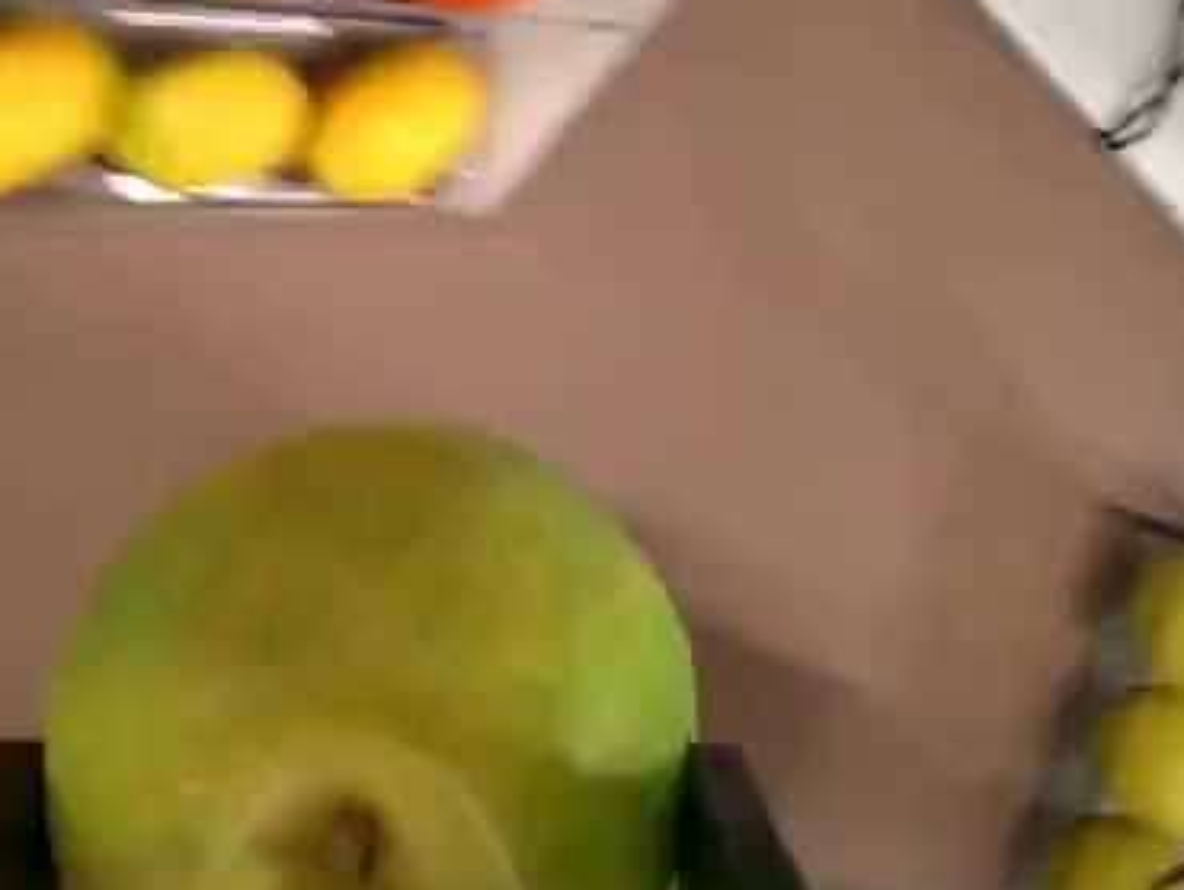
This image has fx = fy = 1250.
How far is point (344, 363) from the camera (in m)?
0.564
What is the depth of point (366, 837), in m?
0.125
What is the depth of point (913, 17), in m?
0.699
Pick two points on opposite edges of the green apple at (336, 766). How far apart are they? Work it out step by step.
Real size ≈ 6.9 cm
Edges: (46, 766), (683, 766)
Apparent size = 683 - 46 = 637 px
